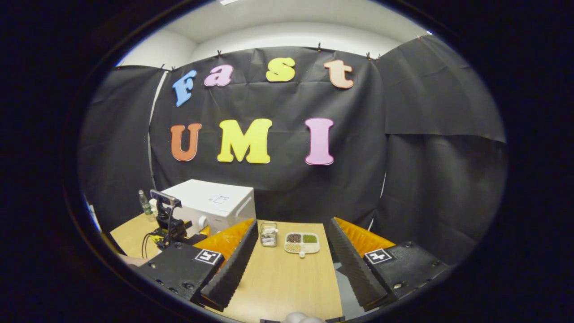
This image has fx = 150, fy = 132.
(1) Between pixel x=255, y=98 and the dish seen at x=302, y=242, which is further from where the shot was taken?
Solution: pixel x=255, y=98
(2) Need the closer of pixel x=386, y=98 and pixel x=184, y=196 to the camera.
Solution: pixel x=184, y=196
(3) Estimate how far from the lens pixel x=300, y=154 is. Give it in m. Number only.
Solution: 0.842
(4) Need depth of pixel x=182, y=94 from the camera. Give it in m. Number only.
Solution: 0.791
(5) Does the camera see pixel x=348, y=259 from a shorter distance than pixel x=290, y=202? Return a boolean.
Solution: True
